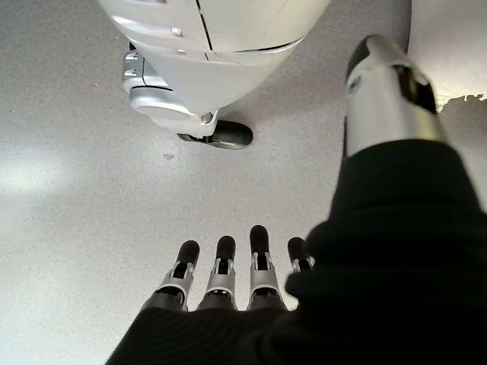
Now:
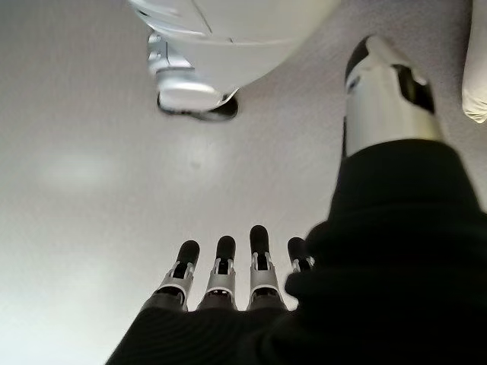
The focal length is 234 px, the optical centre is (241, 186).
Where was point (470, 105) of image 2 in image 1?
hidden
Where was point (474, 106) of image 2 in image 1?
hidden
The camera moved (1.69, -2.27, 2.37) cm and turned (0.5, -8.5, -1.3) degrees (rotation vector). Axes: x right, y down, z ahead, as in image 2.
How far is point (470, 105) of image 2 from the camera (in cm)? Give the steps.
Same point in image 1: hidden, so can't triangulate
Depth: about 43.7 cm
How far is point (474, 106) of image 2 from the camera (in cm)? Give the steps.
Same point in image 1: hidden, so can't triangulate
Depth: about 43.4 cm
